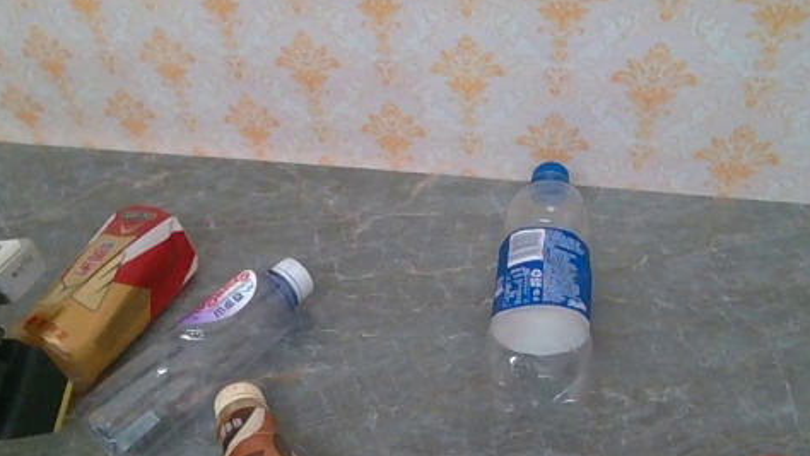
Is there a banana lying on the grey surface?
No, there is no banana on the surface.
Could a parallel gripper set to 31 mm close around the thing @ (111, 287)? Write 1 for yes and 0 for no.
0
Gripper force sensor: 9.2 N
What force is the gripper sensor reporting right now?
The gripper force sensor is reporting 9.2 N.
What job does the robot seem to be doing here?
It may be picking up or sorting the bottles and packages on the counter, though no action is visible yet.
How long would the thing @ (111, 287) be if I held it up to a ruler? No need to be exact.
About 137 mm.
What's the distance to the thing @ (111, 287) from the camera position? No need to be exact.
About 467 mm.
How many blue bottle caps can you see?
Just one
